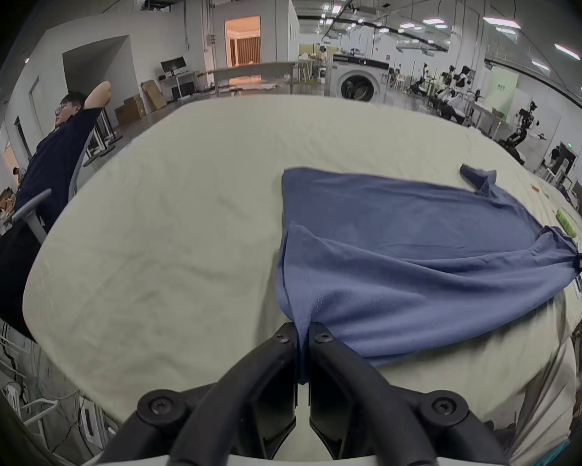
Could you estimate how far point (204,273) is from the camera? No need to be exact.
I'd estimate 21 centimetres.
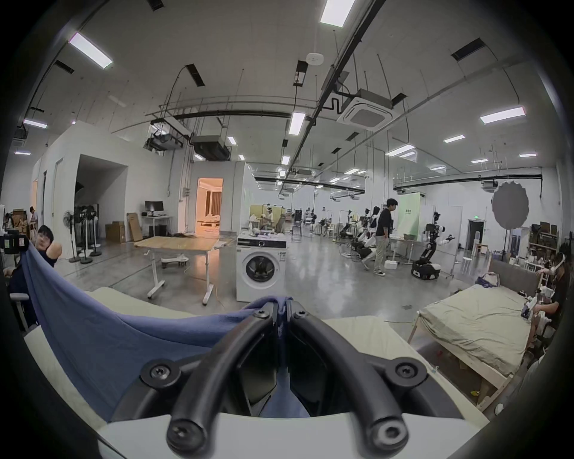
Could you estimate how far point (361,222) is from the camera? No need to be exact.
I'd estimate 580 centimetres.
